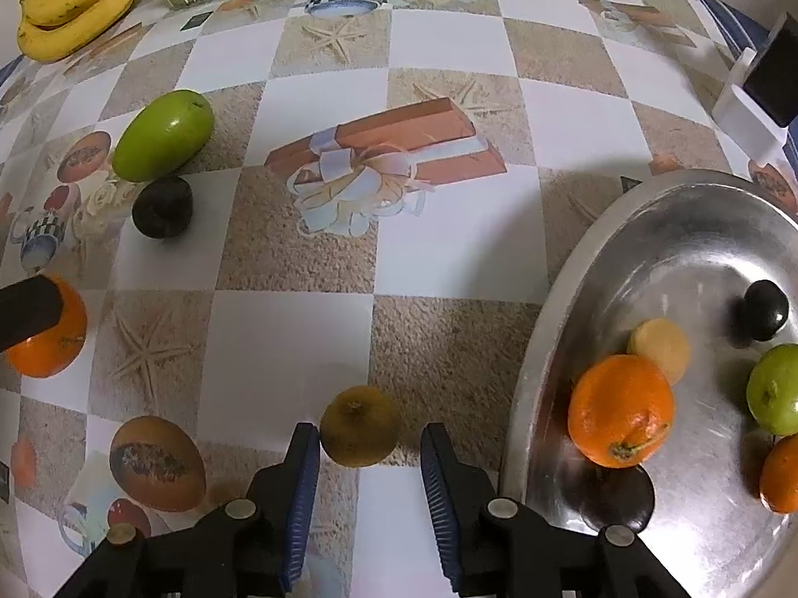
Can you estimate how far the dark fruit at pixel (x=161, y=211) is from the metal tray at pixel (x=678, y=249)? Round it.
22 centimeters.

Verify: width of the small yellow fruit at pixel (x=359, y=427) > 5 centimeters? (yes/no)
No.

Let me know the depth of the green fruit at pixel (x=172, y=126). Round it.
15 centimeters.

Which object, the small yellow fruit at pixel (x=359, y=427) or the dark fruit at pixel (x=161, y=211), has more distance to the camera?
The dark fruit.

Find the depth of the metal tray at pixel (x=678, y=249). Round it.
13 centimeters.

